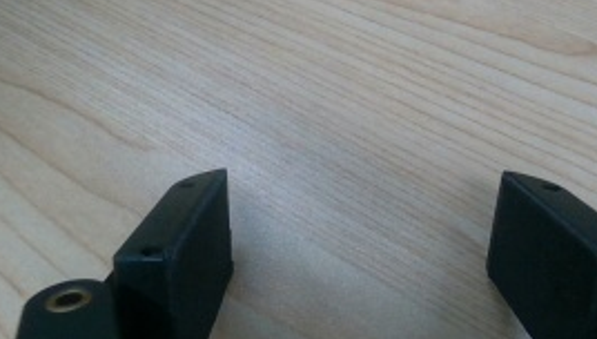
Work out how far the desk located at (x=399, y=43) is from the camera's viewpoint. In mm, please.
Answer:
The camera's distance to the desk located at (x=399, y=43) comes out to 143 mm.
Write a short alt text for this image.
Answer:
An open black gripper over an empty pale wood-grain surface.
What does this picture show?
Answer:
It shows the two dark fingers of an open gripper above a bare, light wood-grain surface.
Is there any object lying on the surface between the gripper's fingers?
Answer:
No, nothing is there.
